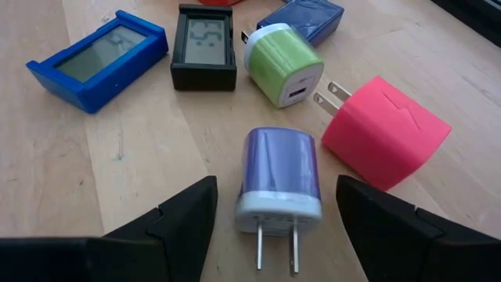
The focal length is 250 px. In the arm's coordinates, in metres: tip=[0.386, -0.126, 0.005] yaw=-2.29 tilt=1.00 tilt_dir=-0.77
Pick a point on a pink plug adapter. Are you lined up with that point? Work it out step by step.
Pink plug adapter: pixel (385, 132)
Where the gripper would land if lowered straight down: (276, 185)
Error right in the image: about 0.041 m
Error up in the image: about 0.014 m
Image right, in the arm's axes = (cos(yaw), sin(yaw)) = (cos(-2.29), sin(-2.29)) = (-0.659, -0.752)
Image up, in the arm's axes = (-sin(yaw), cos(yaw)) = (0.752, -0.659)
Move = error right * image right + error up * image up = 0.041 * (-0.659, -0.752) + 0.014 * (0.752, -0.659) = (-0.016, -0.040) m
Target = tip + move = (0.386, -0.126) + (-0.016, -0.040) = (0.370, -0.166) m
Distance to move = sqrt((-0.016)^2 + (-0.040)^2) = 0.043 m
Lined up (within 0.02 m)? 0.043 >= 0.02, so no
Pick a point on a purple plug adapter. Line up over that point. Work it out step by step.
Purple plug adapter: pixel (279, 180)
Where the gripper would land if lowered straight down: (276, 185)
Error right in the image: about -0.002 m
Error up in the image: about -0.008 m
Image right, in the arm's axes = (cos(yaw), sin(yaw)) = (cos(-2.29), sin(-2.29)) = (-0.659, -0.752)
Image up, in the arm's axes = (-sin(yaw), cos(yaw)) = (0.752, -0.659)
Move = error right * image right + error up * image up = -0.002 * (-0.659, -0.752) + (-0.008) * (0.752, -0.659) = (-0.005, 0.007) m
Target = tip + move = (0.386, -0.126) + (-0.005, 0.007) = (0.381, -0.119) m
Distance to move = sqrt((-0.005)^2 + 0.007^2) = 0.009 m
Lined up to begin with (within 0.02 m)? 0.009 < 0.02, so yes
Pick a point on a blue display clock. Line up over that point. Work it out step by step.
Blue display clock: pixel (99, 58)
Where the gripper would land if lowered straight down: (276, 185)
Error right in the image: about -0.092 m
Error up in the image: about 0.064 m
Image right, in the arm's axes = (cos(yaw), sin(yaw)) = (cos(-2.29), sin(-2.29)) = (-0.659, -0.752)
Image up, in the arm's axes = (-sin(yaw), cos(yaw)) = (0.752, -0.659)
Move = error right * image right + error up * image up = -0.092 * (-0.659, -0.752) + 0.064 * (0.752, -0.659) = (0.109, 0.027) m
Target = tip + move = (0.386, -0.126) + (0.109, 0.027) = (0.495, -0.099) m
Distance to move = sqrt(0.109^2 + 0.027^2) = 0.112 m
Lined up to begin with (within 0.02 m)? 0.112 >= 0.02, so no
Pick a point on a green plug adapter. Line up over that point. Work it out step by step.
Green plug adapter: pixel (283, 64)
Where the gripper would land if lowered straight down: (276, 185)
Error right in the image: about 0.003 m
Error up in the image: about 0.054 m
Image right, in the arm's axes = (cos(yaw), sin(yaw)) = (cos(-2.29), sin(-2.29)) = (-0.659, -0.752)
Image up, in the arm's axes = (-sin(yaw), cos(yaw)) = (0.752, -0.659)
Move = error right * image right + error up * image up = 0.003 * (-0.659, -0.752) + 0.054 * (0.752, -0.659) = (0.039, -0.038) m
Target = tip + move = (0.386, -0.126) + (0.039, -0.038) = (0.425, -0.164) m
Distance to move = sqrt(0.039^2 + (-0.038)^2) = 0.054 m
Lined up to begin with (within 0.02 m)? 0.054 >= 0.02, so no
